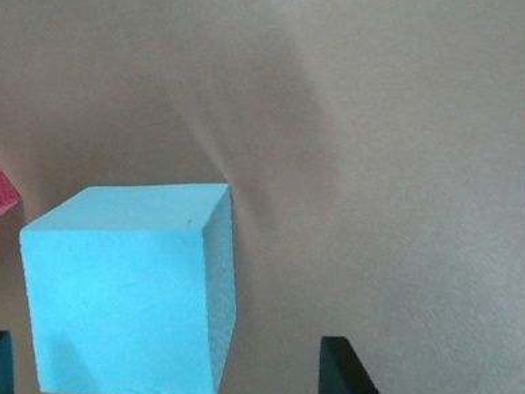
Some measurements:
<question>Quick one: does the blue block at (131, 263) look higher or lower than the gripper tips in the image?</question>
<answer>Higher.</answer>
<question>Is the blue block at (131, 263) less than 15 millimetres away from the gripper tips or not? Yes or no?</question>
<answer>No.</answer>
